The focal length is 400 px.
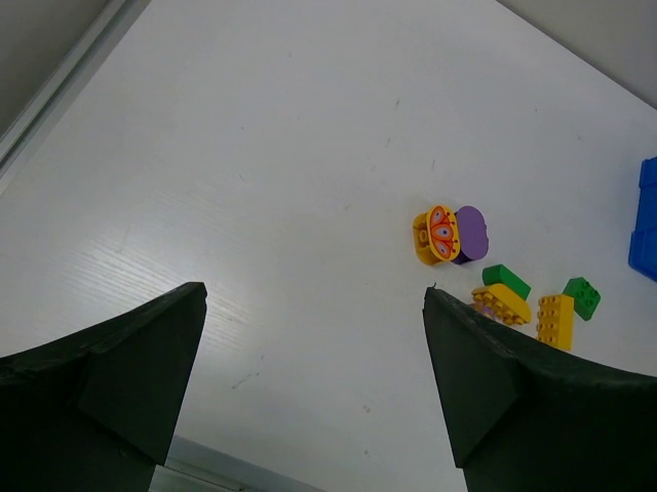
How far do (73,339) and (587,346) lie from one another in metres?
0.574

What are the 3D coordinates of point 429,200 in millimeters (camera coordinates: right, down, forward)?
(120, -59, 480)

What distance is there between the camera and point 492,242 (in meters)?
0.494

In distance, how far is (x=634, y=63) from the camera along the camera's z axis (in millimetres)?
605

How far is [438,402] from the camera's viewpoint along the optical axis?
1.402 ft

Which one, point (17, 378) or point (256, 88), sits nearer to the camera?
point (17, 378)

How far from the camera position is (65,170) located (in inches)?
14.50

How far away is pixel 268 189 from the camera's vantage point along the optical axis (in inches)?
16.64

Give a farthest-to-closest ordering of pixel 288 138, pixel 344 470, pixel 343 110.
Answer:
pixel 343 110 → pixel 288 138 → pixel 344 470

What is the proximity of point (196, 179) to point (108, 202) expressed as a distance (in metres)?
0.083

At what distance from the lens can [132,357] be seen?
0.096 m

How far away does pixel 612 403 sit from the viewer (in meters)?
0.050

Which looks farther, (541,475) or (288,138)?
(288,138)

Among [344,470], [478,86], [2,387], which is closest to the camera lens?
[2,387]

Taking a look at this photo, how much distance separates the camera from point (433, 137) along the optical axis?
50.3 cm

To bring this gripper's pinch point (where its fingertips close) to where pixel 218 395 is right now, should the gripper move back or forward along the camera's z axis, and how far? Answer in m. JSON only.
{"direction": "forward", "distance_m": 0.217}

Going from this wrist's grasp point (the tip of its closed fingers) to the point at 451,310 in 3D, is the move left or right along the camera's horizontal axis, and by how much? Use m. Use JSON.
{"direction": "right", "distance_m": 0.042}

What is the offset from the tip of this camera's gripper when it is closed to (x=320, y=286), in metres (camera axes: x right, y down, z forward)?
(-0.002, 0.021, 0.267)

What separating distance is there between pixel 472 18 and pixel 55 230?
58.9cm

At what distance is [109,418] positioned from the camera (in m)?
0.086

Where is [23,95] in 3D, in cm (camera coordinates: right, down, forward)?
(-29.7, -15.0, 38.8)

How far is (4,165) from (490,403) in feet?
1.442

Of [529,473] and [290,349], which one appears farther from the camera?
[290,349]

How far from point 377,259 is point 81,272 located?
0.939 feet

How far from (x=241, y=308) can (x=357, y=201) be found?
17.2 cm

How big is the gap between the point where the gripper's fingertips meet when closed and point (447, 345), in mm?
53

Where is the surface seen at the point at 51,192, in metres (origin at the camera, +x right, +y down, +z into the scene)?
(-0.250, -0.052, 0.361)
